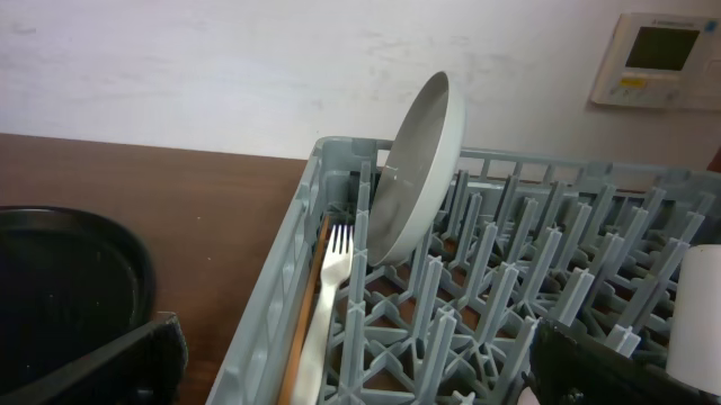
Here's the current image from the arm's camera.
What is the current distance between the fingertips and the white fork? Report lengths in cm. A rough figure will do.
Straight-line range from the fingertips to the white fork: 22 centimeters.

